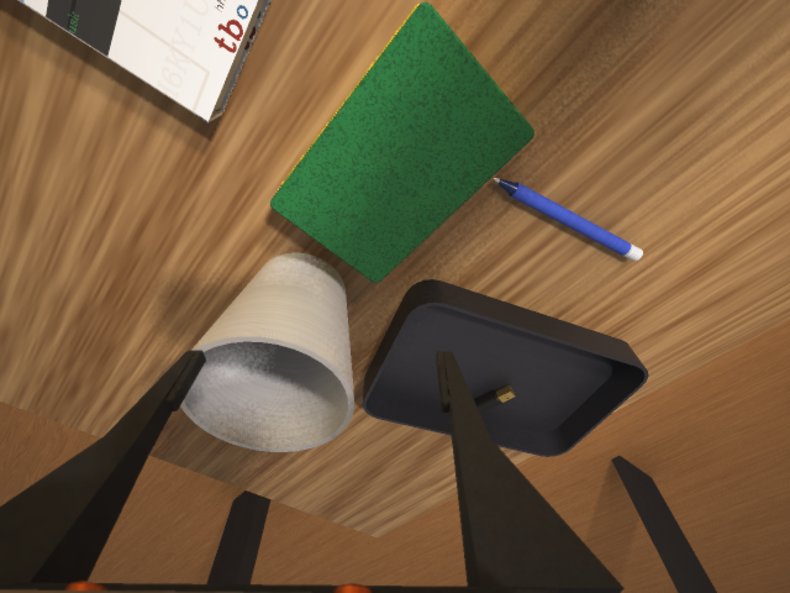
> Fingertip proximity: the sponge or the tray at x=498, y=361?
sponge
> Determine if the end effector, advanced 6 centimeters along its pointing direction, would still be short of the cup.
yes
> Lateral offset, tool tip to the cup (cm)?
left by 5.2
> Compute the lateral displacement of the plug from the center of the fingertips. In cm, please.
right by 10.0
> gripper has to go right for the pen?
yes
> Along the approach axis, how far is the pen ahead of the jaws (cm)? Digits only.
12.5
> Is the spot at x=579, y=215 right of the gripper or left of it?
right
